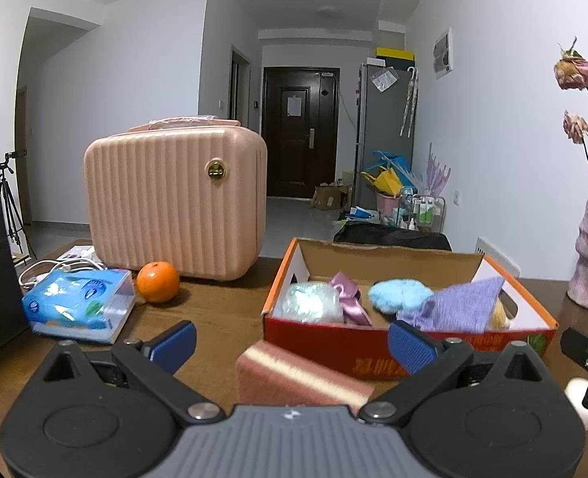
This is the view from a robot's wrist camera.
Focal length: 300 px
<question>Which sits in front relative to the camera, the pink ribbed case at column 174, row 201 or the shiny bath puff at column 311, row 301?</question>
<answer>the shiny bath puff</answer>
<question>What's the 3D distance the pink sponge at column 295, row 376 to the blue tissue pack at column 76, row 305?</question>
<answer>27.1 cm</answer>
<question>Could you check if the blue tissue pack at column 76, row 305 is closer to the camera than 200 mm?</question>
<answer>no</answer>
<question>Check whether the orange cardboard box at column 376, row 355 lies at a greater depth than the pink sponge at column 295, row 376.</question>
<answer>yes</answer>
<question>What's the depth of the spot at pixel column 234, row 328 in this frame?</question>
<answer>35.1 cm</answer>
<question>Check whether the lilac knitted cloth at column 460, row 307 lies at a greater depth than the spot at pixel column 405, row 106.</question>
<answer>no</answer>
